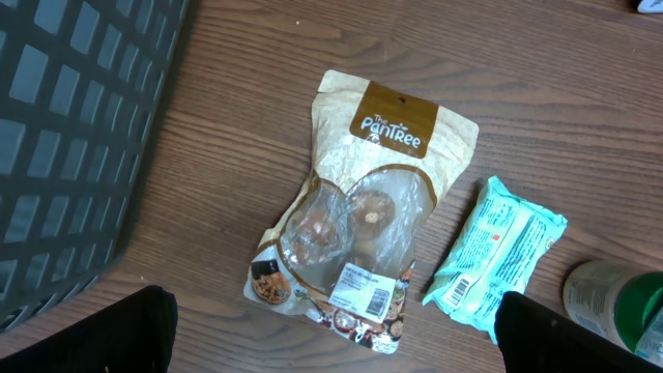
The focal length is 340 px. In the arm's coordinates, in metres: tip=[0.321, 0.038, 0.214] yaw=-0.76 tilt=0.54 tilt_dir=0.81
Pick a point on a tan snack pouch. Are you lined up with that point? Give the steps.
Tan snack pouch: pixel (329, 270)
Where the gripper would land: (331, 245)
Gap right in the image ≈ -0.001 m
Gap up in the image ≈ -0.021 m
Image right, in the arm's axes = (cos(yaw), sin(yaw)) = (cos(-0.76), sin(-0.76)) = (0.725, -0.689)
Image up, in the arm's axes = (-sin(yaw), cos(yaw)) = (0.689, 0.725)
Move = gap right · image right + gap up · image up = -0.001 · (0.725, -0.689) + (-0.021) · (0.689, 0.725) = (-0.015, -0.015) m
New position = tip + move = (0.321, 0.038) + (-0.015, -0.015) = (0.306, 0.023) m
Distance to move = √((-0.015)² + (-0.015)²) = 0.021 m
Lined up (within 0.02 m)? 0.021 ≥ 0.02, so no
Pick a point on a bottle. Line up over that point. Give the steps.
Bottle: pixel (613, 291)
Where the gripper would land: (331, 245)
Gap right in the image ≈ 0.218 m
Gap up in the image ≈ -0.032 m
Image right, in the arm's axes = (cos(yaw), sin(yaw)) = (cos(-0.76), sin(-0.76)) = (0.725, -0.689)
Image up, in the arm's axes = (-sin(yaw), cos(yaw)) = (0.689, 0.725)
Move = gap right · image right + gap up · image up = 0.218 · (0.725, -0.689) + (-0.032) · (0.689, 0.725) = (0.136, -0.173) m
New position = tip + move = (0.321, 0.038) + (0.136, -0.173) = (0.457, -0.135) m
Distance to move = √(0.136² + (-0.173)²) = 0.220 m
Lined up already (within 0.02 m)? 0.220 ≥ 0.02, so no
